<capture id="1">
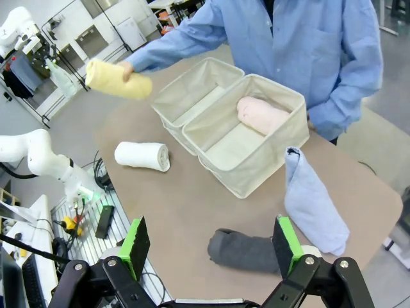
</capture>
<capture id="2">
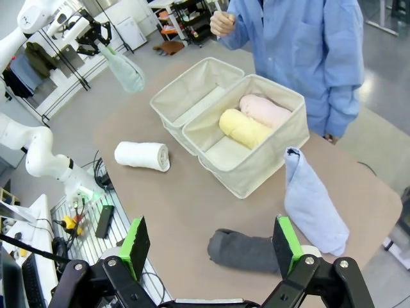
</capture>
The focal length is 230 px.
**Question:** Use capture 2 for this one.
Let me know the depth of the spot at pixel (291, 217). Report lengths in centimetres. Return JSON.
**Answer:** {"value_cm": 49.9}

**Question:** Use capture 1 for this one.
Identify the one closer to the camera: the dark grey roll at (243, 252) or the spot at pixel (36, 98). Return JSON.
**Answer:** {"value": "dark grey roll at (243, 252)"}

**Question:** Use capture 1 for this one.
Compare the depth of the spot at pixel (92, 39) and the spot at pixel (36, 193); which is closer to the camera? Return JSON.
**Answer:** {"value": "spot at pixel (36, 193)"}

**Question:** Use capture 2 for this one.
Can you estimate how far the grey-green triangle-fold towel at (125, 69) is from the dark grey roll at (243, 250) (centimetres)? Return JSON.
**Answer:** {"value_cm": 58.6}

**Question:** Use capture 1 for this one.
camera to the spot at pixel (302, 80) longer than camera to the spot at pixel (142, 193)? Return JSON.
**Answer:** {"value": false}

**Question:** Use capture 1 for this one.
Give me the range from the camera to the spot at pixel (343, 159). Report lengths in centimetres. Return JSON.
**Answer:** {"value_cm": 55.5}

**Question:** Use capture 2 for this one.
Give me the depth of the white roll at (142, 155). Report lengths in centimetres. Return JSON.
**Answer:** {"value_cm": 73.8}

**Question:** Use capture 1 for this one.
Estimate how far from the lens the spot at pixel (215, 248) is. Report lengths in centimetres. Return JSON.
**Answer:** {"value_cm": 48.6}

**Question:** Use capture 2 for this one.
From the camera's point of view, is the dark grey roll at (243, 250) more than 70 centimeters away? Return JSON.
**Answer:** {"value": false}

